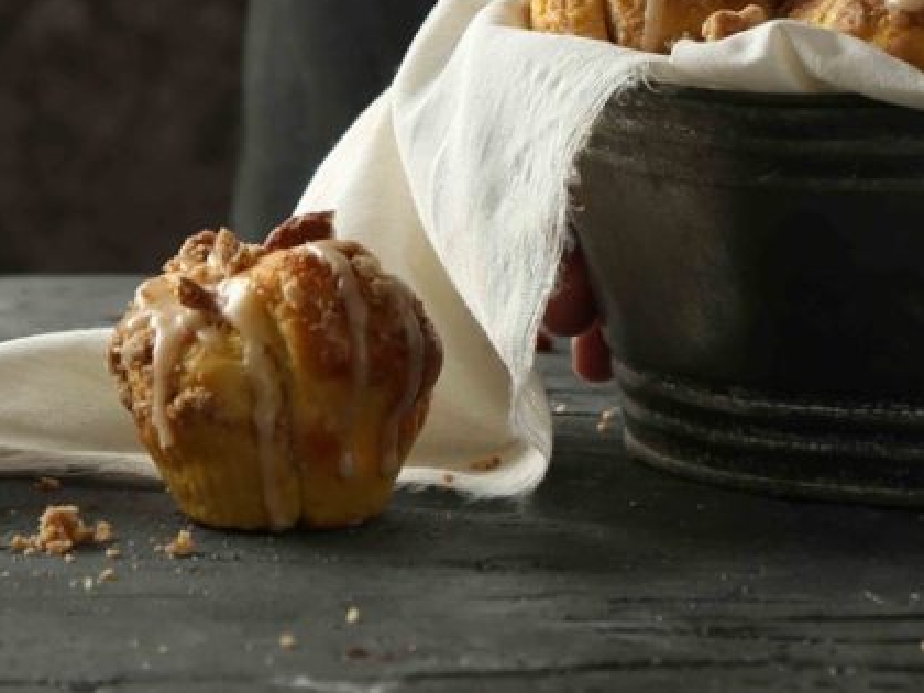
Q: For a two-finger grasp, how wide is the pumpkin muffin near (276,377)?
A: 7.5 cm
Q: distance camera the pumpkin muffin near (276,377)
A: 99.2 cm
